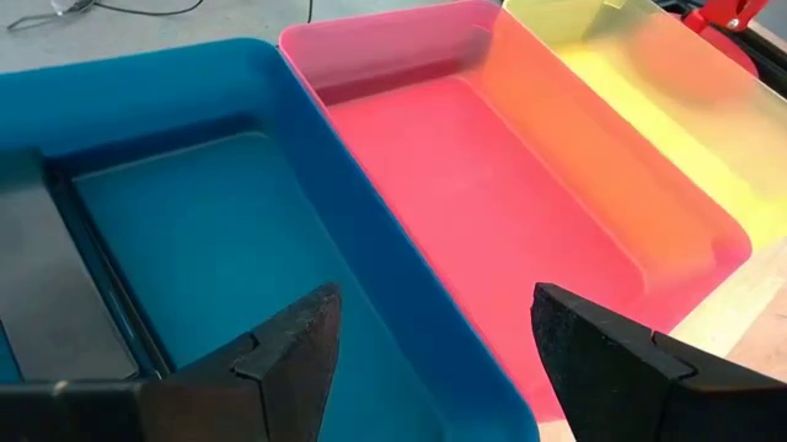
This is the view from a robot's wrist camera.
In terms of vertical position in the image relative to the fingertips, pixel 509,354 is further down.
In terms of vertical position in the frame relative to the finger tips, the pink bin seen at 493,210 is further up.
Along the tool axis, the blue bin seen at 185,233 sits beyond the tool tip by 11.4 centimeters.
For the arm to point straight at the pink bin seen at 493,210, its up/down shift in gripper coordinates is 3.3 centimeters down.
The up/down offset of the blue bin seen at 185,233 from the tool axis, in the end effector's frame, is 2.6 centimeters down.
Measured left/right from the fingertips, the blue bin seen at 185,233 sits 13.2 centimeters to the left.
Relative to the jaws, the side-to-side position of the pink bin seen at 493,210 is 5.9 centimeters to the right.
